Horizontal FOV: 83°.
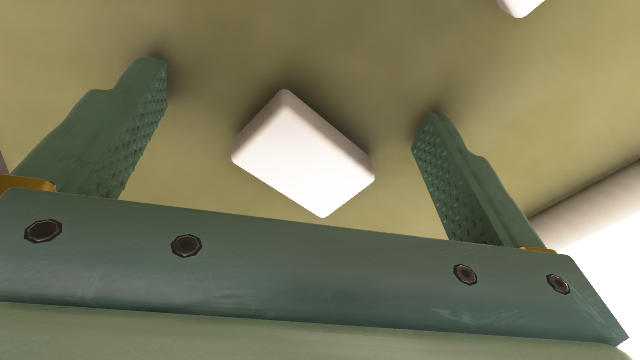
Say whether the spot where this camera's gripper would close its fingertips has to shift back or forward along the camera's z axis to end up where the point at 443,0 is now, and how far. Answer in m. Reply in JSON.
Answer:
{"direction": "back", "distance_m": 0.021}

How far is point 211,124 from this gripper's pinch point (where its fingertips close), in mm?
40

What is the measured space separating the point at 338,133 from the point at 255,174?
40 mm

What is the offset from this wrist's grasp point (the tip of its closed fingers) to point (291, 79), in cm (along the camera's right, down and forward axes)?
(-0.4, -1.1, -0.5)

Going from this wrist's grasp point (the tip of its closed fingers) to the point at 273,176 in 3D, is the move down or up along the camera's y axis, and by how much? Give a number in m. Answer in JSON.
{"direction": "down", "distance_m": 0.028}

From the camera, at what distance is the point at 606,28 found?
13.9 cm

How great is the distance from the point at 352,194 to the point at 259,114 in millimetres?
54

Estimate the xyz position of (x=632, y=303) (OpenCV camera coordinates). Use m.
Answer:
(0.233, 0.092, 0.270)

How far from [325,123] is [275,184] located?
0.034 meters

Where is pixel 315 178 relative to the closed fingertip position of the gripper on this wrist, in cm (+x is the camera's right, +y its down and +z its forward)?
(0.6, 2.9, 0.6)

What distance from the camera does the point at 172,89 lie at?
5.69 inches

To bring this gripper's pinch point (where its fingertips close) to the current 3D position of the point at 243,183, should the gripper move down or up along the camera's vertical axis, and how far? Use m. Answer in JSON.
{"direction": "down", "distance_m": 0.031}

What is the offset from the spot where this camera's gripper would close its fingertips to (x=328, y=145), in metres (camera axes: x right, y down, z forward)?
(0.011, 0.016, -0.005)

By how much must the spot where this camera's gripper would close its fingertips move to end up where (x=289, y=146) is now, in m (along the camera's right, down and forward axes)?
(-0.004, 0.016, -0.006)

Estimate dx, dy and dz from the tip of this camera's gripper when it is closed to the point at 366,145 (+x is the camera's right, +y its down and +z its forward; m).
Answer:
(0.029, 0.013, 0.018)

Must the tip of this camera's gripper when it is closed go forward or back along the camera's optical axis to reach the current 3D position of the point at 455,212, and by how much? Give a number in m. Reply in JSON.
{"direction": "back", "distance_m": 0.028}

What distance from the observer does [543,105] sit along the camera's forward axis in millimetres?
159

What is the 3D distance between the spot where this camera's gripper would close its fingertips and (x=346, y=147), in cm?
2.5

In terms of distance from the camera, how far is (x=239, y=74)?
142 mm

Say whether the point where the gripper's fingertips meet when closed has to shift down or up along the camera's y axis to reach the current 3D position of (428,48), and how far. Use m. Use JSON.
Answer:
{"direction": "up", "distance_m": 0.021}
